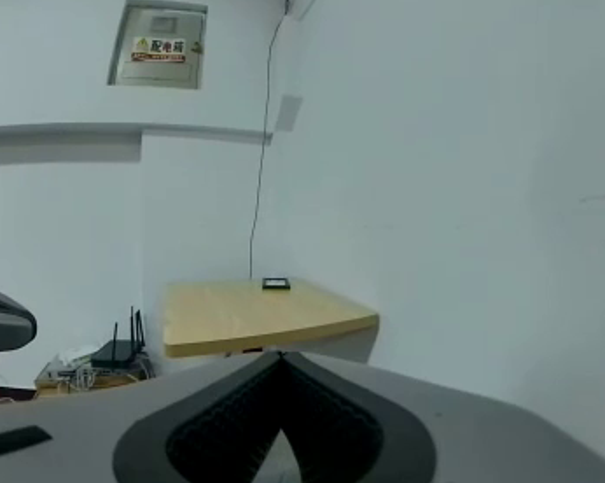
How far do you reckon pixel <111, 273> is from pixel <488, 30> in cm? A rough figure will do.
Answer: 166
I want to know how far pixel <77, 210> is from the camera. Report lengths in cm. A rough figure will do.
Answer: 104
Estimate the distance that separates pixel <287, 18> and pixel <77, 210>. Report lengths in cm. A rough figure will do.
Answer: 152
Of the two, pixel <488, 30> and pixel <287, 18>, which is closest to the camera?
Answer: pixel <488, 30>
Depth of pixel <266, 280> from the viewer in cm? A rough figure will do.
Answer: 112
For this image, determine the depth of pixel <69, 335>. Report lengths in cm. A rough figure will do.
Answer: 104
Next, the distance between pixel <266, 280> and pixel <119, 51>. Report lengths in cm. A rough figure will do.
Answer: 134
